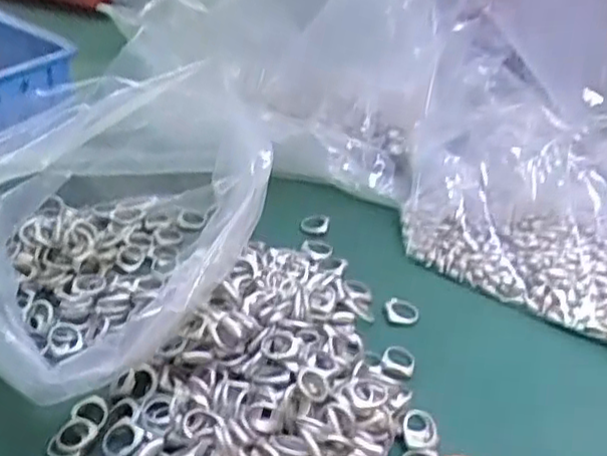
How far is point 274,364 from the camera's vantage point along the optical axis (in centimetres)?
42.3

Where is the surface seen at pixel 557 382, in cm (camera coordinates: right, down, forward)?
(16.5, 10.0, 46.5)

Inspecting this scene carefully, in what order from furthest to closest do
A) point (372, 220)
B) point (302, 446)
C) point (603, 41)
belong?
point (372, 220), point (603, 41), point (302, 446)

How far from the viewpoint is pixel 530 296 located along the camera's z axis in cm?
49.3

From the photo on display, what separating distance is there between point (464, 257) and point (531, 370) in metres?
0.095

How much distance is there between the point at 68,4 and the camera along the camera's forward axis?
3.192ft

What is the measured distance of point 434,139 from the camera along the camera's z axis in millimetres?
562

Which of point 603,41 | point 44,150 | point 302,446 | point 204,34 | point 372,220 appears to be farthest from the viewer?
point 204,34

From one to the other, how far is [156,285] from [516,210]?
0.273 metres

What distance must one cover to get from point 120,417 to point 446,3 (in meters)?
0.418

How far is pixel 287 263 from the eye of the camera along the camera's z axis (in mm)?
504

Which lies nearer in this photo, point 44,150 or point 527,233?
point 44,150

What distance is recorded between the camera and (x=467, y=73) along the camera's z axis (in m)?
0.549

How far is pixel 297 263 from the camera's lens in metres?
0.507

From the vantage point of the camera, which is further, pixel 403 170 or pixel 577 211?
pixel 403 170

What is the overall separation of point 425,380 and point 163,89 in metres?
0.259

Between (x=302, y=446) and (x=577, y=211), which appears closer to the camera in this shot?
(x=302, y=446)

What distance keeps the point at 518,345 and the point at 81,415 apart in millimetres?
285

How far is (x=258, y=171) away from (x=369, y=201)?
0.607ft

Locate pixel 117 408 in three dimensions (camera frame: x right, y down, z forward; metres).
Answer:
(-0.109, 0.106, 0.411)

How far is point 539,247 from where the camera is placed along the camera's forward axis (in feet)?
1.707

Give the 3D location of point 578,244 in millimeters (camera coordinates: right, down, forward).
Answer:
(199, 12, 517)

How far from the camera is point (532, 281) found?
497 mm
